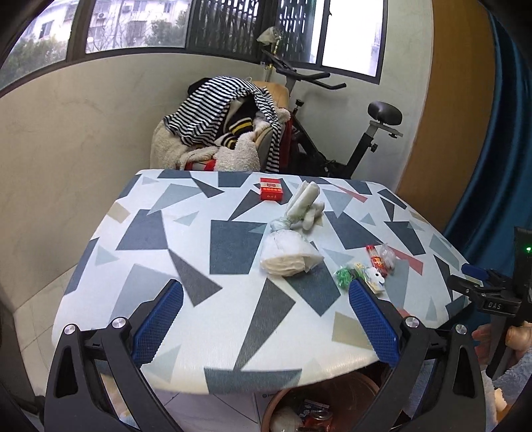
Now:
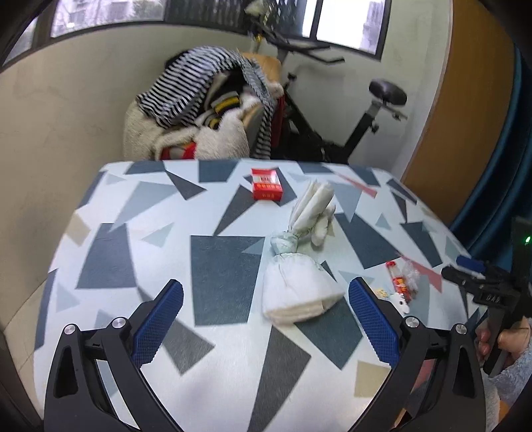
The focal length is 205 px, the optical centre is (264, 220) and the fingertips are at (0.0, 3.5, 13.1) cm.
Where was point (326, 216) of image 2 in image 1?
[314, 208]
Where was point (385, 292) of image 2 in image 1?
[362, 265]
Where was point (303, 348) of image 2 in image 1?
[290, 296]
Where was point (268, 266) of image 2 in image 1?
[266, 238]
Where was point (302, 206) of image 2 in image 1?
[295, 199]
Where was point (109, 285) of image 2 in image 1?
[145, 248]
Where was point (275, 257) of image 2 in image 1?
[272, 233]
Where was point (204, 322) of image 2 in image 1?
[216, 272]
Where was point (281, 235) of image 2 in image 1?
[278, 219]
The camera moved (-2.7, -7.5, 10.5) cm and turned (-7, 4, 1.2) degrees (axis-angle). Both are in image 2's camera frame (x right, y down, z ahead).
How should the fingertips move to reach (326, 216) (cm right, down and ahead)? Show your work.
In image 1: (314, 208)
Lens distortion: small
Corrected for the turn = (314, 208) rotated by (7, -4, -1.2) degrees = (299, 182)
Parallax in y = 182 - 216 = -34 px
Pixels from centre = 182 - 220 = -38 px
Depth = (focal length * move down - pixels from centre * move ahead) / parallax = (205 * (-7.5) - (-38) * 10.5) / (-34) = (-1537.5 - (-399)) / (-34) = -1138.5 / (-34) = 33.5 cm
Right of the camera ≈ 10.4 cm
Down from the camera ≈ -0.8 cm
From the fingertips = (right, down, depth) - fingertips = (10.4, -0.8, 33.5) - (0.0, 3.5, 13.1) = (10.4, -4.3, 20.4) cm
Between the fingers? no
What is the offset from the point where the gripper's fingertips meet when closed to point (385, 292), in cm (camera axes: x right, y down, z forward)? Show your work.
In image 1: (362, 265)
Lens distortion: too large to triangulate
Depth by eye ≈ 26.7 cm
Right of the camera ≈ 18.9 cm
Down from the camera ≈ 11.3 cm
From the fingertips = (right, down, depth) - fingertips = (18.9, 11.3, 26.7) - (0.0, 3.5, 13.1) = (18.9, 7.8, 13.6) cm
Between the fingers? no
